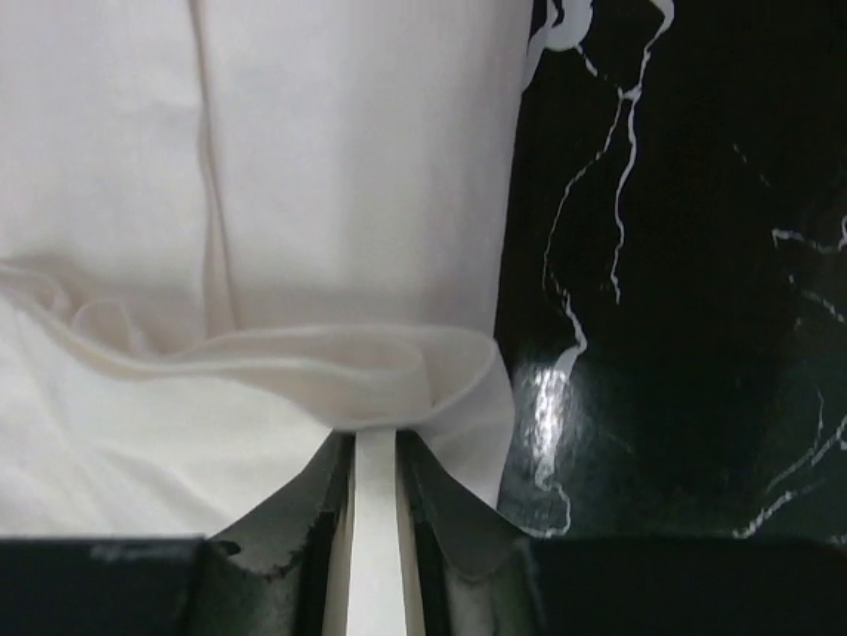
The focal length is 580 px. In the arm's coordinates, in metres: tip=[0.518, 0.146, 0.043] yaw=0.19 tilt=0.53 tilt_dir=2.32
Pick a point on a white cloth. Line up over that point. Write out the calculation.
White cloth: at (201, 228)
Spot straight below the gripper: (379, 426)
Error right in the picture ~ -0.052 m
Error up in the picture ~ 0.048 m
Picture right, in the arm's axes = (cos(yaw), sin(yaw)) = (cos(0.19), sin(0.19)) = (0.982, 0.189)
Picture up, in the arm's axes = (-sin(yaw), cos(yaw)) = (-0.189, 0.982)
Move = error right * picture right + error up * picture up = -0.052 * (0.982, 0.189) + 0.048 * (-0.189, 0.982) = (-0.060, 0.037) m
Target = tip + move = (0.518, 0.146) + (-0.060, 0.037) = (0.458, 0.183) m
Distance to move = sqrt((-0.060)**2 + 0.037**2) = 0.070 m
Lined up to begin with (within 0.02 m)? 0.070 >= 0.02, so no
